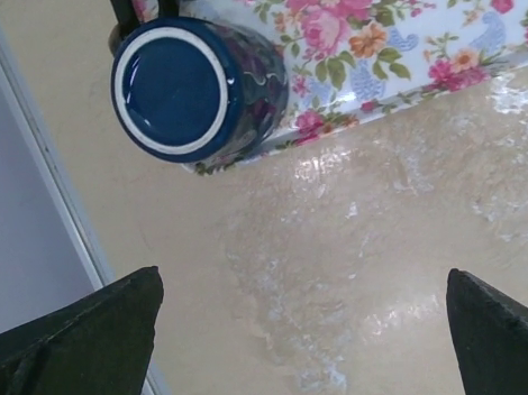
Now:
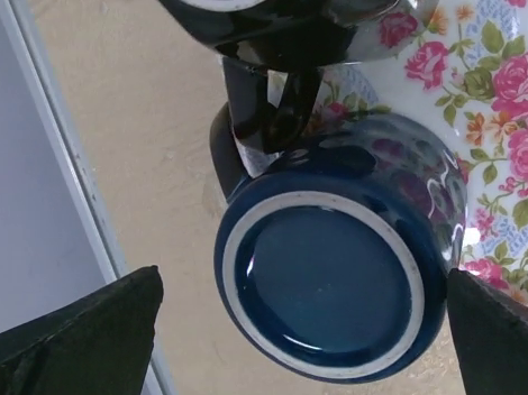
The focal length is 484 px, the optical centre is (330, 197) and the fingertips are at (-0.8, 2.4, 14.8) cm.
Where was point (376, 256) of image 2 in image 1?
[202, 65]
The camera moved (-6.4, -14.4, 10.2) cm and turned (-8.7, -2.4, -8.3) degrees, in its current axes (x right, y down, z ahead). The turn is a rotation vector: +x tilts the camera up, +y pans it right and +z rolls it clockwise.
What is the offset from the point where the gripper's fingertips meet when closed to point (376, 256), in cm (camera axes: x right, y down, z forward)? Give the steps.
In image 1: (202, 65)
Lens distortion: small
With the camera's turn undone = (202, 65) rotated by (8.7, 2.4, 8.3) degrees = (243, -33)
Shift in y = -33 - 256 = -289 px
Pixels from centre = -33 - 197 = -230 px
Depth = (focal length × move down - pixels from centre × move ahead) / shift = (484 × (-14.4) - (-230) × 10.2) / (-289) = (-6969.6 - (-2346)) / (-289) = -4623.6 / (-289) = 16.0 cm
Right of the camera = (x - centre x) × depth / focal length = (376 - 330) × 16.0 / 484 = 1.5 cm
Down from the camera = (y - centre y) × depth / focal length = (256 - 197) × 16.0 / 484 = 2.0 cm
From the fingertips = (right, down, depth) - fingertips = (1.5, 2.0, 16.0) - (-0.8, 2.4, 14.8) = (2.3, -0.4, 1.2) cm
If I closed now, would that point be between the fingertips? maybe
